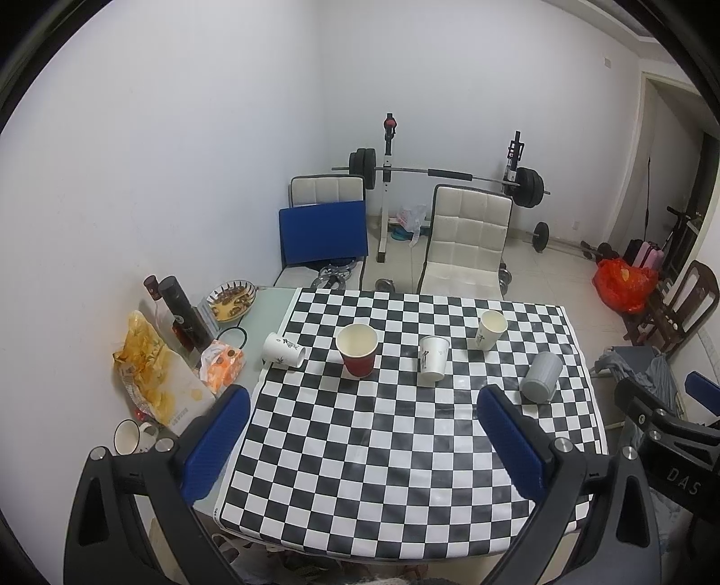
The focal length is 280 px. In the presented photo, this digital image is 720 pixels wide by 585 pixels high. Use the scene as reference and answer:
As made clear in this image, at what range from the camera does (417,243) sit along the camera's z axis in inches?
92.84

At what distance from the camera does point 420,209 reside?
90.30 inches

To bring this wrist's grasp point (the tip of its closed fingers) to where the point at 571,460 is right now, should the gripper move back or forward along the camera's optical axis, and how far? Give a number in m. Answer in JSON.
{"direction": "back", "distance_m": 0.072}

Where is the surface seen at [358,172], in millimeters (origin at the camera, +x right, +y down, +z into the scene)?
(-20, -951, 1823)

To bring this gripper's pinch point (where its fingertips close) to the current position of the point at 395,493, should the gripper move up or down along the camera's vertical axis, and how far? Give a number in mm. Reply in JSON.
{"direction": "down", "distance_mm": 329}

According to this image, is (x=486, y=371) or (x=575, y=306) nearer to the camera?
(x=486, y=371)

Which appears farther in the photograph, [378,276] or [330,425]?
[378,276]

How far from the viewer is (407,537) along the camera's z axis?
0.38 metres

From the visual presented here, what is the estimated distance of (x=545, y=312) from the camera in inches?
30.05

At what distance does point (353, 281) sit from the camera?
52.83 inches

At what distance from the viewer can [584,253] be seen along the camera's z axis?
2.29 m

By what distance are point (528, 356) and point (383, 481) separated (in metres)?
0.50

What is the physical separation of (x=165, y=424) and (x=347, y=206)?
122.1cm

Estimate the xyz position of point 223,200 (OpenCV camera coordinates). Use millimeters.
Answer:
(-483, -367, 836)

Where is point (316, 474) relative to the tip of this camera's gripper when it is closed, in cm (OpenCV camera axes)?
(-9.0, 30.3, 34.3)

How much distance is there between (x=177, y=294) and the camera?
52.0 cm

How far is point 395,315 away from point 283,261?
879 millimetres

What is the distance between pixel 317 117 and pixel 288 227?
3.172 ft

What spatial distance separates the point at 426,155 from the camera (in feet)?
6.59

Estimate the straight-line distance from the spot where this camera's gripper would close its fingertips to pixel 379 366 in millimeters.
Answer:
542

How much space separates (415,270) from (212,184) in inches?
63.14

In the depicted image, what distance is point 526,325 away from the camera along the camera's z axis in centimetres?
72.9

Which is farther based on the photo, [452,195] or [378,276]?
[378,276]

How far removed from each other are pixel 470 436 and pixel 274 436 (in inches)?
16.75

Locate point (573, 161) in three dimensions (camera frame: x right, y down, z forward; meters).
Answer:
(1.958, -1.333, 1.740)

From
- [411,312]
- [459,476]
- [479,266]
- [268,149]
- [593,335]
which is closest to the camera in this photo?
[459,476]

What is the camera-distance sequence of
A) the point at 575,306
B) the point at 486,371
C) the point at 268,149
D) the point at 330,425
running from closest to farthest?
the point at 330,425, the point at 486,371, the point at 268,149, the point at 575,306
